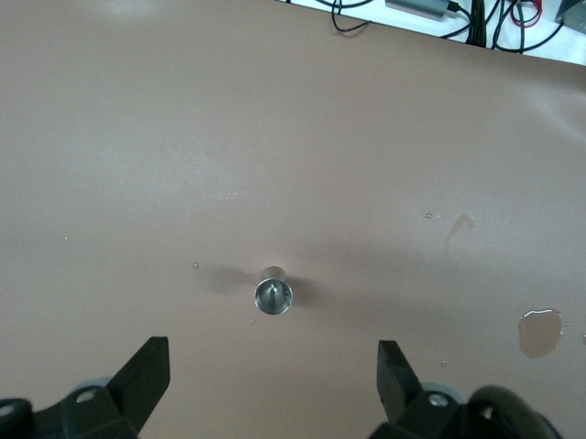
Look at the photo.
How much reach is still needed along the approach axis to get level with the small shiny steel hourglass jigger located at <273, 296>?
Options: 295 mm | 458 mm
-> 295 mm
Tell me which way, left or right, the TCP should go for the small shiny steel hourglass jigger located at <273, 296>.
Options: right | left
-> left
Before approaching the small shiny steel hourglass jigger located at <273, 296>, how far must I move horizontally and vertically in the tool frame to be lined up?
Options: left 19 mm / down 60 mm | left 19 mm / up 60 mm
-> left 19 mm / down 60 mm
